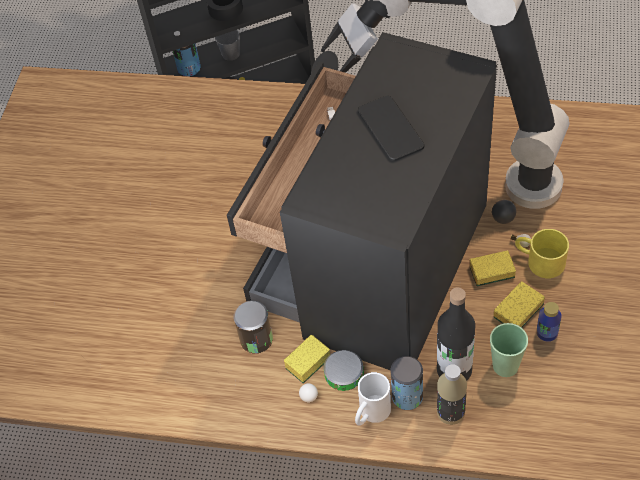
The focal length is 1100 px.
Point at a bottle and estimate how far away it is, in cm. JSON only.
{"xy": [549, 322], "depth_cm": 232.6}
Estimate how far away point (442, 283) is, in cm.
238.8
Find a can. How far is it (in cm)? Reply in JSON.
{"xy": [253, 327], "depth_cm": 233.6}
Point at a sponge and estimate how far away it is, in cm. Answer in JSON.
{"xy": [492, 268], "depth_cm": 246.9}
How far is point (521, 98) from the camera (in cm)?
234.7
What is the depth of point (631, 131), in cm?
270.3
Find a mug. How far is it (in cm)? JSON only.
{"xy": [546, 252], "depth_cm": 251.3}
